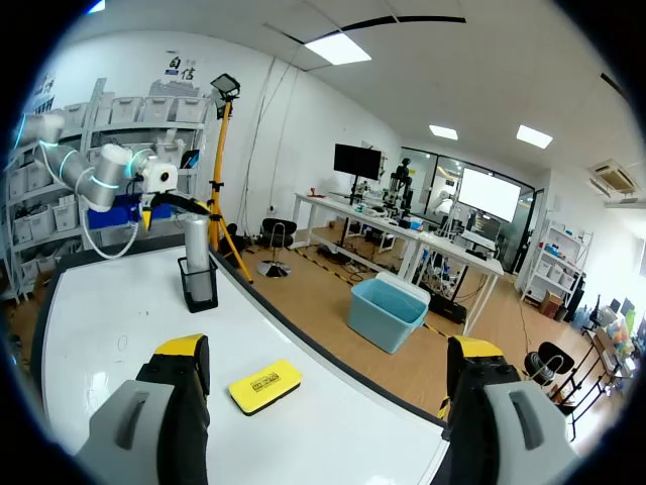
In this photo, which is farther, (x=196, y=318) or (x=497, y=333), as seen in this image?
(x=497, y=333)

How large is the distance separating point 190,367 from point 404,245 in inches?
165.98

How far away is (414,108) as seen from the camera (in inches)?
121.02

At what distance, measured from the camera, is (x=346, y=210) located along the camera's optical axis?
208.6cm

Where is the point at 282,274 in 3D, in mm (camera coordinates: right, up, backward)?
(-473, -275, -2135)

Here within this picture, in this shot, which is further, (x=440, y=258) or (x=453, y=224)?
(x=440, y=258)

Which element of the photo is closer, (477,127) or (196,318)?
(196,318)

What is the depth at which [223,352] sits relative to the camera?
1.016ft

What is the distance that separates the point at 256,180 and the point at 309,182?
99.9cm

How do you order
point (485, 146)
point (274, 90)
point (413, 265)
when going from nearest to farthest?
point (413, 265)
point (274, 90)
point (485, 146)

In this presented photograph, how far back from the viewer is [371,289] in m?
1.68

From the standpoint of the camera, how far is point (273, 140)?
2.60 meters

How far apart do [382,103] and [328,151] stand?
4.806ft

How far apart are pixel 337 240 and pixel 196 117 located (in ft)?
8.90

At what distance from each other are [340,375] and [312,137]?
3394 mm

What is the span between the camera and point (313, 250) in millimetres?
2958

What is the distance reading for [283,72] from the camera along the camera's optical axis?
2186mm

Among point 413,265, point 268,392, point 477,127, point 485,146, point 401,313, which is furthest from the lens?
point 485,146

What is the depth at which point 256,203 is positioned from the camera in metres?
2.77

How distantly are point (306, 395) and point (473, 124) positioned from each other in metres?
4.32

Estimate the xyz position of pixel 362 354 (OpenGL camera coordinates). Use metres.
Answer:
(0.240, -0.742, -1.337)

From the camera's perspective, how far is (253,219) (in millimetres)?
2826

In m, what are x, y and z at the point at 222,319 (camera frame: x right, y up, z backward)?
(-0.218, -0.149, -0.383)
